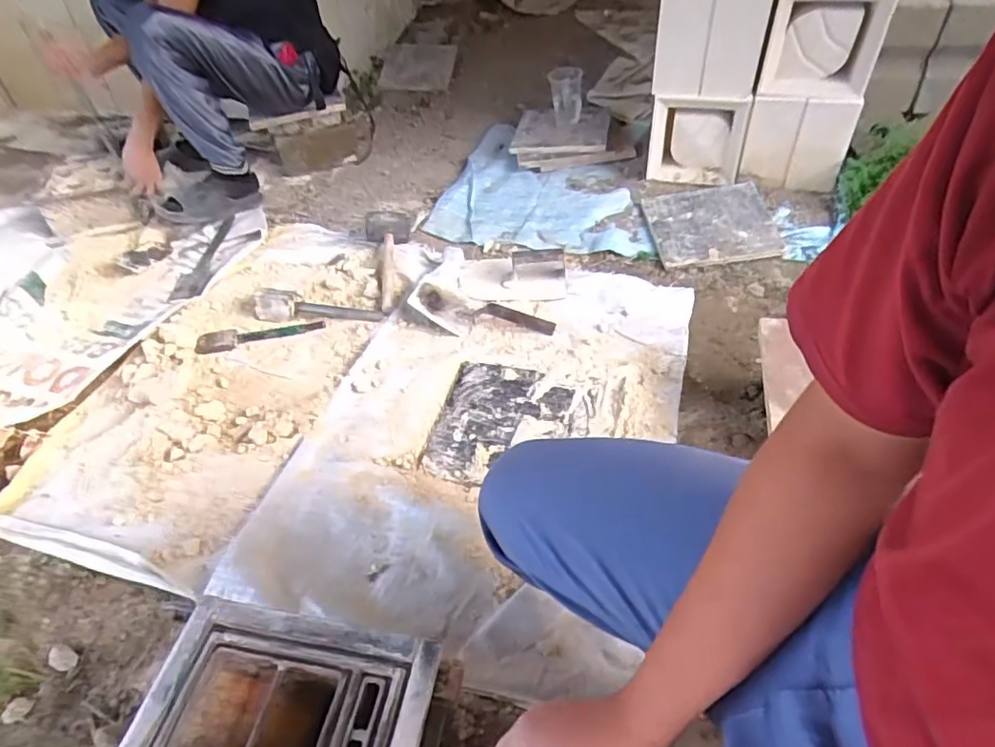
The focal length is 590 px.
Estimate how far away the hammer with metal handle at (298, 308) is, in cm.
118.1
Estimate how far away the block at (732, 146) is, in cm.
134.3
